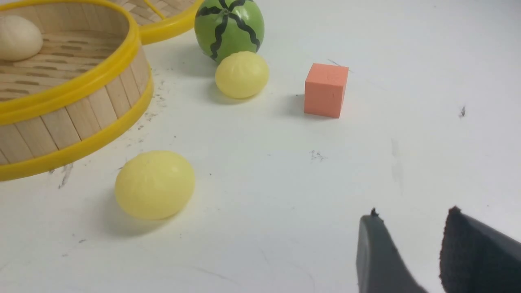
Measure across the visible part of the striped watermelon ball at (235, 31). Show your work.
Actual size ≈ 7.1 cm
Endpoints: (195, 31), (263, 31)
Apparent size = 263 - 195 = 68 px
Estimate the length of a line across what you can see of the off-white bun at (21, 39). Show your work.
Actual size ≈ 4.4 cm
Endpoints: (21, 17), (21, 60)
Apparent size = 60 - 17 = 43 px
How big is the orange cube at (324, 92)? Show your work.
Actual size ≈ 4.6 cm
Endpoints: (320, 115), (329, 64)
Apparent size = √((329 - 320)² + (115 - 64)²) = 52 px
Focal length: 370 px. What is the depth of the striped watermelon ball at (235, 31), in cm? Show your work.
Depth = focal length × actual size / apparent size = 370 × 7.1 / 68 = 38.6 cm
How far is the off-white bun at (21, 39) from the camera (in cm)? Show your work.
Depth = focal length × actual size / apparent size = 370 × 4.4 / 43 = 37.9 cm
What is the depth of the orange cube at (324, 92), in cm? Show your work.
Depth = focal length × actual size / apparent size = 370 × 4.6 / 52 = 32.7 cm
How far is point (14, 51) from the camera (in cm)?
37.7
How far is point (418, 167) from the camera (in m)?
0.295
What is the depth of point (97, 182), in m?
0.298
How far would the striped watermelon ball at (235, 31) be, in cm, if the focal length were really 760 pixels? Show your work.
Depth = focal length × actual size / apparent size = 760 × 7.1 / 68 = 79.4 cm
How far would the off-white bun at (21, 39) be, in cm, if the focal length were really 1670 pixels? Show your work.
Depth = focal length × actual size / apparent size = 1670 × 4.4 / 43 = 170.9 cm
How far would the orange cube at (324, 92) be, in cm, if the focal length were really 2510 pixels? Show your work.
Depth = focal length × actual size / apparent size = 2510 × 4.6 / 52 = 222.0 cm
